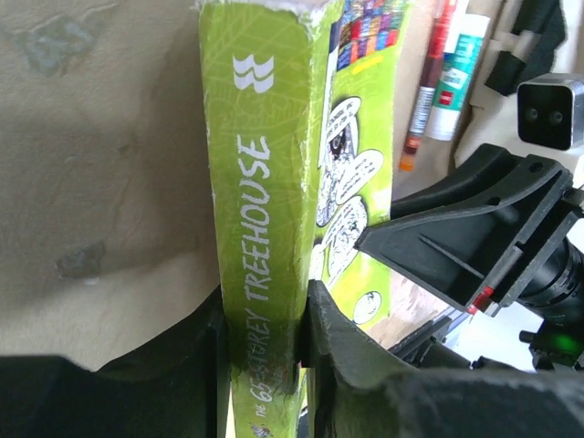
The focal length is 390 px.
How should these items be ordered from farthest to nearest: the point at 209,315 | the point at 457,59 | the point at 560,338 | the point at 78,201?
the point at 560,338, the point at 457,59, the point at 78,201, the point at 209,315

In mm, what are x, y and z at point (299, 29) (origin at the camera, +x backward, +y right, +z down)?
(-66, 1, -32)

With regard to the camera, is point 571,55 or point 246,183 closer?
point 246,183

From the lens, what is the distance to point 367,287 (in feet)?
0.778

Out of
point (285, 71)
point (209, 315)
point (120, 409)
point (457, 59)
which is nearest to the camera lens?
point (120, 409)

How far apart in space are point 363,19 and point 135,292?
137mm

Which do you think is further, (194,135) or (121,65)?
(194,135)

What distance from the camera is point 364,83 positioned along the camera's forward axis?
16.4 centimetres

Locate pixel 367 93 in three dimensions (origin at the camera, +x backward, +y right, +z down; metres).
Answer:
(-0.169, 0.032, -0.054)

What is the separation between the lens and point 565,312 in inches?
10.47

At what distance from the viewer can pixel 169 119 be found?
13.5cm

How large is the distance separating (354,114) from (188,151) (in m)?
0.070

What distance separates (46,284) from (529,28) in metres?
0.332

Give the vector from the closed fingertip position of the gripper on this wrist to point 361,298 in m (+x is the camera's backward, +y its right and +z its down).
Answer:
(-0.089, 0.049, 0.022)

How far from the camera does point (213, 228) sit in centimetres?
17.3

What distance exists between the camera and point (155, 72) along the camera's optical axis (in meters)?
0.126

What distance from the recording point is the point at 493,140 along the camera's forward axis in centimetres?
32.5

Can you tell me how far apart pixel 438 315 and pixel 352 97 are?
1.646ft

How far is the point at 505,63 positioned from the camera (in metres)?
0.288

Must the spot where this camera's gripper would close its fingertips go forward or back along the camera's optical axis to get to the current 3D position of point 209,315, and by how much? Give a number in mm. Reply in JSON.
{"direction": "back", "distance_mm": 45}

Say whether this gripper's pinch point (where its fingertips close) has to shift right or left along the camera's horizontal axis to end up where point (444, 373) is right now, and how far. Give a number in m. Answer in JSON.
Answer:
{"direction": "right", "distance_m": 0.020}

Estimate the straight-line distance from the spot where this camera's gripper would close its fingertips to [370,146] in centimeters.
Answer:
8.4

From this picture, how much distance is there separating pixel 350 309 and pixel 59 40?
18.9 cm

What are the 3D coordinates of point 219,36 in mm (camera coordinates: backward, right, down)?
(-70, -13, -32)

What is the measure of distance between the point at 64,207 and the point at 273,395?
0.088m

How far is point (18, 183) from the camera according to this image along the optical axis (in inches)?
4.32

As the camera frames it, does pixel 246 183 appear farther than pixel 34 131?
No
